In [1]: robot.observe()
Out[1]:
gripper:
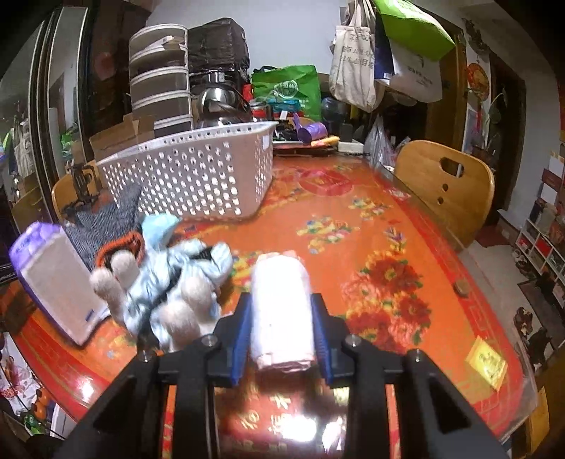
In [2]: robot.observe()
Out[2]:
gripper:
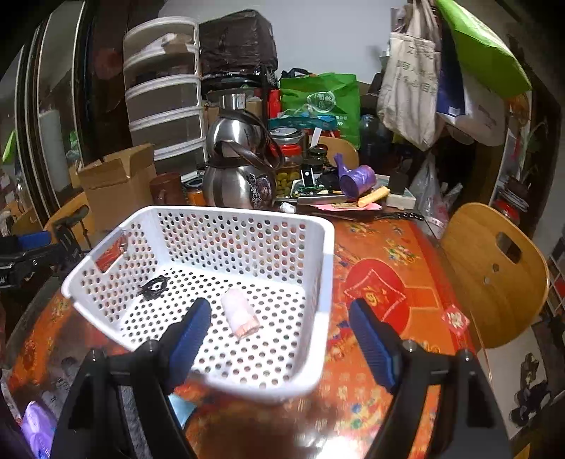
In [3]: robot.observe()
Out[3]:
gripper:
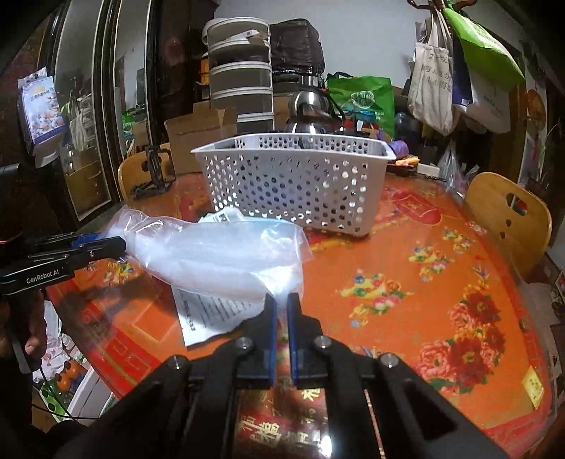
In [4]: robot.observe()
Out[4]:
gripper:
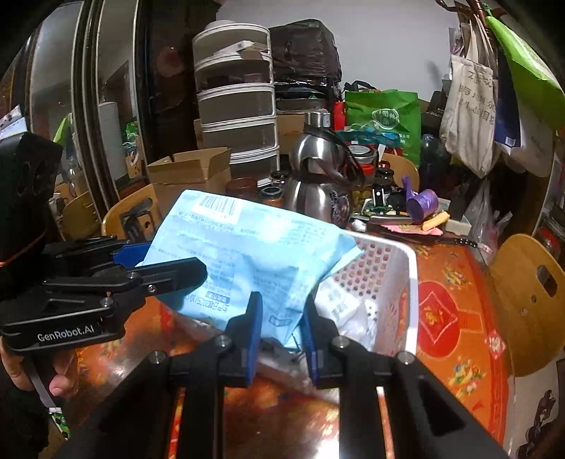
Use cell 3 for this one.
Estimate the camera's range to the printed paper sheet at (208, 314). 19.5 centimeters
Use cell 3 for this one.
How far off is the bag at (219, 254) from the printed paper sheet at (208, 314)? 7.6 centimeters
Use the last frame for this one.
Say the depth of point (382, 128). 81.6 centimeters
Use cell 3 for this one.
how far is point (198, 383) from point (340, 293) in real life 18.2 centimeters
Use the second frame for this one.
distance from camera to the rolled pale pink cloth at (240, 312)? 25.8 centimeters
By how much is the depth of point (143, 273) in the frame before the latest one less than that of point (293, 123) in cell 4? 62.0 centimeters
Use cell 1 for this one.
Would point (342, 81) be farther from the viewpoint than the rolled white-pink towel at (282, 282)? yep
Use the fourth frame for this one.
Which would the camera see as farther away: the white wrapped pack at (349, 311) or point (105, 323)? the white wrapped pack at (349, 311)
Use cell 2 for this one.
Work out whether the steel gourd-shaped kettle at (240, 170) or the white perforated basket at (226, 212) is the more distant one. the steel gourd-shaped kettle
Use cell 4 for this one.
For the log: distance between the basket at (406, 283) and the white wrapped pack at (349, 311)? 7.7 centimeters
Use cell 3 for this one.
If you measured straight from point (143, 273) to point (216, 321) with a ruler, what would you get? 15.0 centimeters
